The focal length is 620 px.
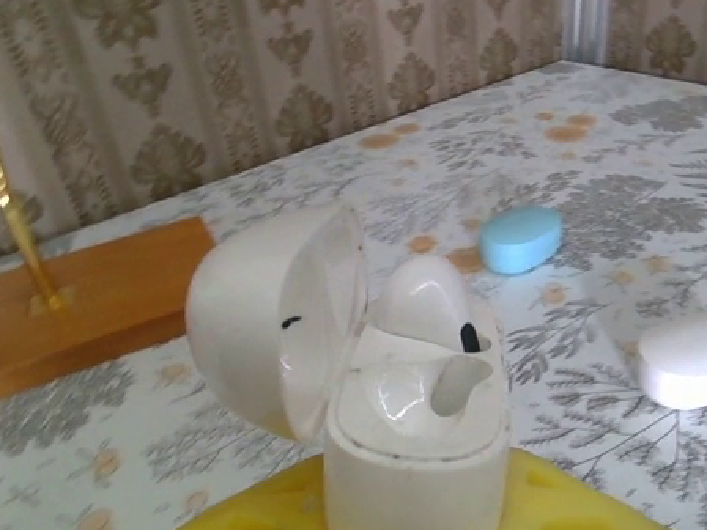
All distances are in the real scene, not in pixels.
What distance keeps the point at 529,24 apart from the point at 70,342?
0.654m

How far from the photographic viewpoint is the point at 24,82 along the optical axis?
477 mm

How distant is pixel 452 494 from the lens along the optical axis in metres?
0.059

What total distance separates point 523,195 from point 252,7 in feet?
0.962

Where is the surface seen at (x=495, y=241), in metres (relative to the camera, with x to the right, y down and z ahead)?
(0.088, -0.015, 0.375)

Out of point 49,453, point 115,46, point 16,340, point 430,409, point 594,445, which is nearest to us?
point 430,409

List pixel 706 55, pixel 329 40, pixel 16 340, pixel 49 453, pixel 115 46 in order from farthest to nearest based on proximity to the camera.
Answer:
pixel 706 55, pixel 329 40, pixel 115 46, pixel 16 340, pixel 49 453

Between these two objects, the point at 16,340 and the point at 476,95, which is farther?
the point at 476,95

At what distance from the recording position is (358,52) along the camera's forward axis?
63.1cm

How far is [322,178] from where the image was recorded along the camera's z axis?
21.60 inches

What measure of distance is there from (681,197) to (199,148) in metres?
0.410

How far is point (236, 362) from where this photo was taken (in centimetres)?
6.6

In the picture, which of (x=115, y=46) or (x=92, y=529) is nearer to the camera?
(x=92, y=529)

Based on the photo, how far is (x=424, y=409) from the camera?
0.217 feet

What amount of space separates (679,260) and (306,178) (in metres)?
0.316

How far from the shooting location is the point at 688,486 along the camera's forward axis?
0.237 m

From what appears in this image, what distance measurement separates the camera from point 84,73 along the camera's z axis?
1.631ft

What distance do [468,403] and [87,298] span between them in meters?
0.369

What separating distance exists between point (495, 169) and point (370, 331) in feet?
1.540

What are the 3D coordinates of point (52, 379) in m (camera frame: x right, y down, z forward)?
(-0.166, 0.064, 0.354)

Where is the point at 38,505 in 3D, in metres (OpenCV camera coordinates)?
(-0.138, 0.106, 0.281)

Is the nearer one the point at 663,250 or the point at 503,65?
the point at 663,250

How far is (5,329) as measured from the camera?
0.374m
